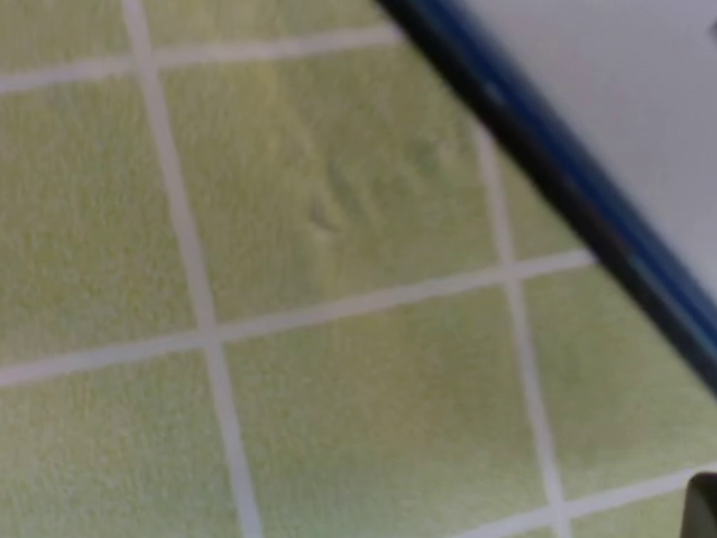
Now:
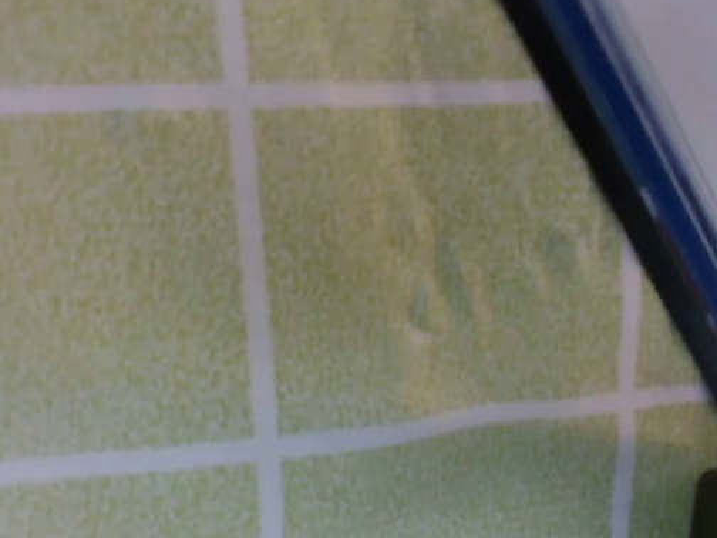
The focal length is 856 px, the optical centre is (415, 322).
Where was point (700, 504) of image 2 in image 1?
on the gripper
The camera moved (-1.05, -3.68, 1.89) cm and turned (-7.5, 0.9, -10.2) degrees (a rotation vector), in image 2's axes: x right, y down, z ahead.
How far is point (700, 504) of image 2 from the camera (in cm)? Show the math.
Match in image 1: it moves with the camera, so can't triangulate
Depth ≈ 11.0 cm
